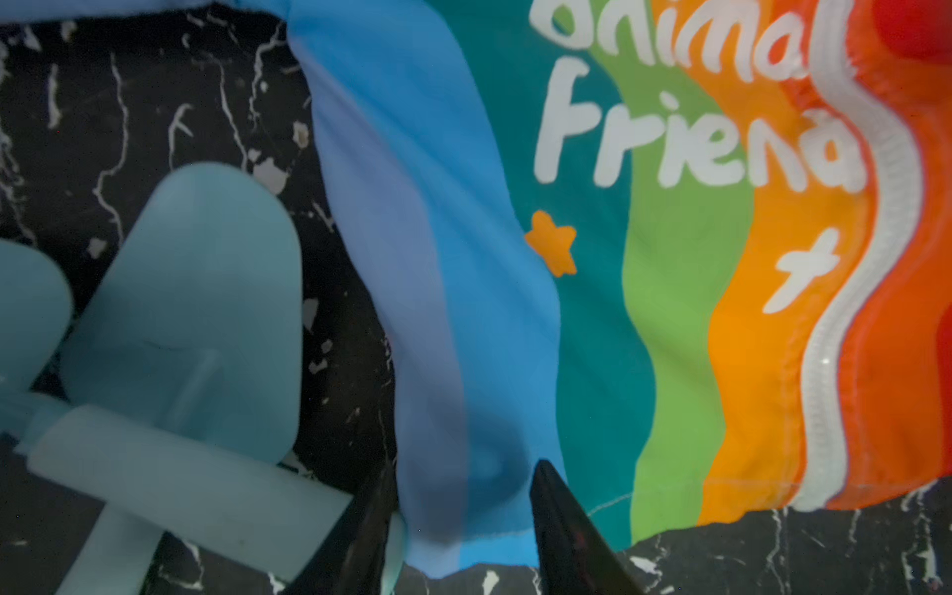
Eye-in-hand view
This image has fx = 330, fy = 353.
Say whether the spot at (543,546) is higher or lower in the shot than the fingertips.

lower

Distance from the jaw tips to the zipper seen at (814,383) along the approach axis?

3.6 centimeters

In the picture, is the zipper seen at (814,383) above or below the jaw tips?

above

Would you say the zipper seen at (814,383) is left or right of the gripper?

right

